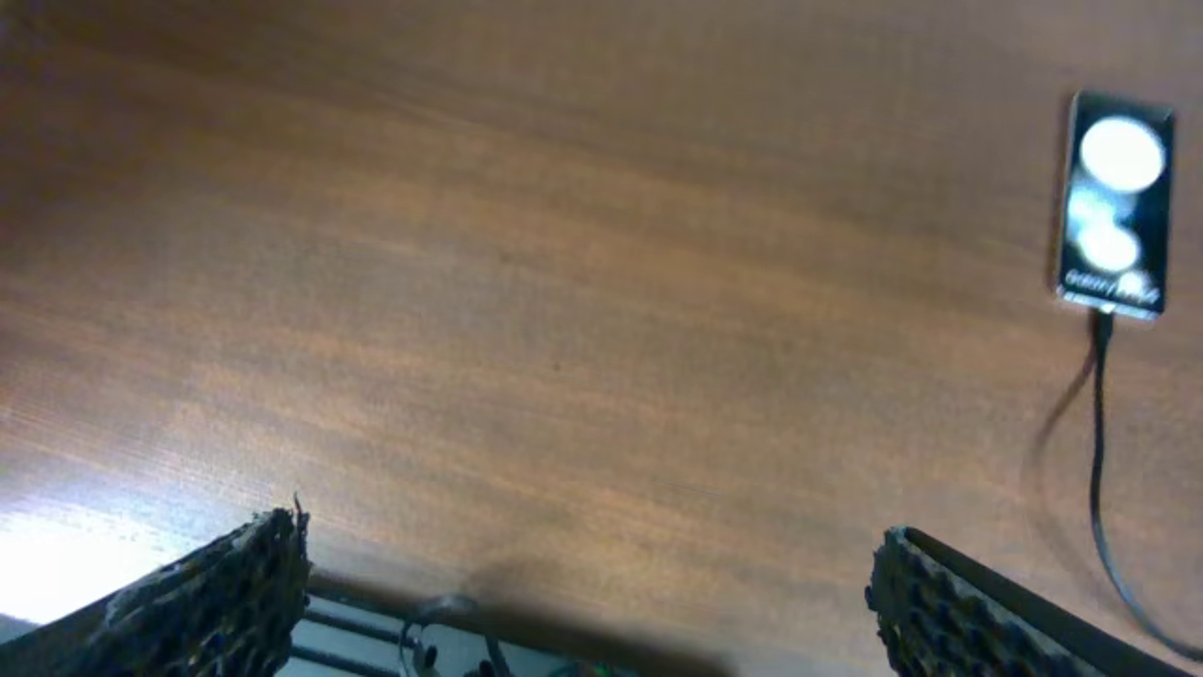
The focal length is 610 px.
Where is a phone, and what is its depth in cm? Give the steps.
Pixel: (1113, 256)
Edges: (1062, 200), (1167, 209)
Span in pixels = sqrt((1167 - 1062)^2 + (209 - 200)^2) = 105 px
Physical span ≈ 7.2 cm
Depth = focal length * physical span / span in pixels = 610 * 7.2 / 105 = 41.8 cm
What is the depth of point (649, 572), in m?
0.37
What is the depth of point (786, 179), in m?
0.44
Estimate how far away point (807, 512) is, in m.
0.38
